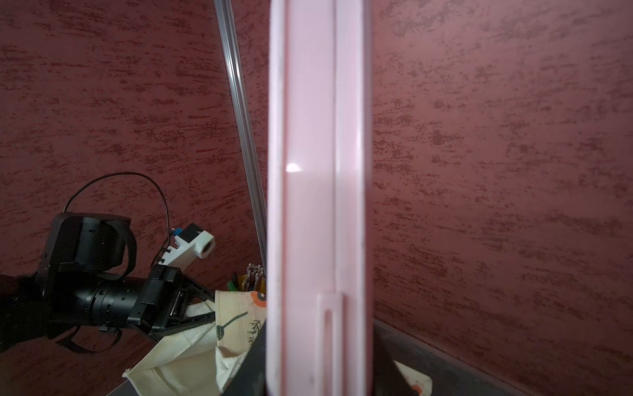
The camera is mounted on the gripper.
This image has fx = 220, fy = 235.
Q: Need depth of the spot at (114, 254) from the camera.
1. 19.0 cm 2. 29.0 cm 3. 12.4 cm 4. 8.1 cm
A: 2.
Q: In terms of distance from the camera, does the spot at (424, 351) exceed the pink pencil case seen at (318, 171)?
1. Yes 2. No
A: 1.
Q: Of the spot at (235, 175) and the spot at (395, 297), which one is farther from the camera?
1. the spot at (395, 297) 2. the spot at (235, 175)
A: 2.
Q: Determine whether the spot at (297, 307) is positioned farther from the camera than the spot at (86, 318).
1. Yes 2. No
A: 2.
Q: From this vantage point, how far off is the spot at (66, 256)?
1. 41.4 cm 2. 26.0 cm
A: 2.
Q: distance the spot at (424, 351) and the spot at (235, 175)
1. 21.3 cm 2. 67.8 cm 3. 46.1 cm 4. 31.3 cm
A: 2.
